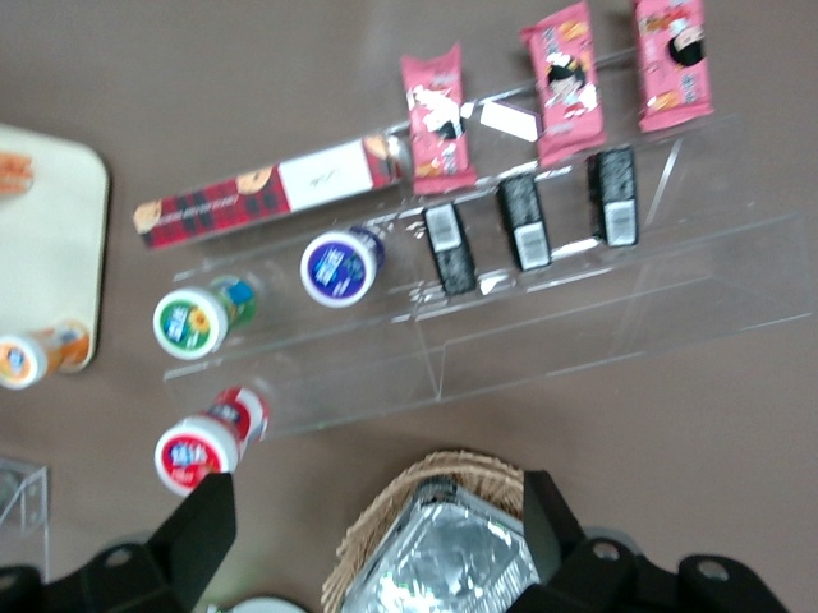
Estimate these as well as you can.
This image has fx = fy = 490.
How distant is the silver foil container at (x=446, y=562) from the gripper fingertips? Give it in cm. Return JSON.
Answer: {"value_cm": 44.3}
